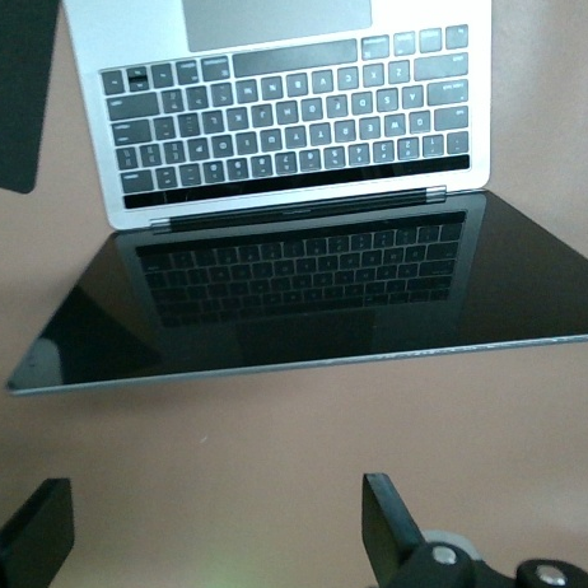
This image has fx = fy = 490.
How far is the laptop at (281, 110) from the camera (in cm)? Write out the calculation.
Physical size: about 30.5 cm
Opposite edges: (85, 110), (489, 110)
Size in pixels = 489 - 85 = 404 px
Distance = focal length * physical size / size in pixels = 490 * 30.5 / 404 = 37.0 cm
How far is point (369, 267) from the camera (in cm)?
29.4
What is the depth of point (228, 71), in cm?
36.3
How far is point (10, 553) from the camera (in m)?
0.115
